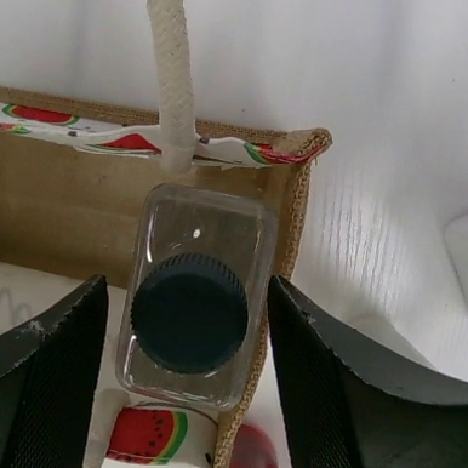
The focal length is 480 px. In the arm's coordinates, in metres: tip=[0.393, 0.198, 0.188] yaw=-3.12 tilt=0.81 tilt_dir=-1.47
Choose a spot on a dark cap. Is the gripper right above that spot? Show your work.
Dark cap: pixel (188, 312)
Where the gripper would land: (185, 280)
Error right in the picture ≈ 0.003 m
Error up in the picture ≈ -0.006 m
Picture right, in the arm's axes = (cos(yaw), sin(yaw)) = (cos(-3.12), sin(-3.12)) = (-1.000, -0.022)
Picture up, in the arm's axes = (-sin(yaw), cos(yaw)) = (0.022, -1.000)
Move = error right × picture right + error up × picture up = 0.003 × (-1.000, -0.022) + (-0.006) × (0.022, -1.000) = (-0.003, 0.006) m
Goal = tip + move = (0.393, 0.198) + (-0.003, 0.006) = (0.390, 0.204) m
Distance to move = √((-0.003)² + 0.006²) = 0.007 m
Lined up (within 0.02 m)? 0.007 < 0.02, so yes
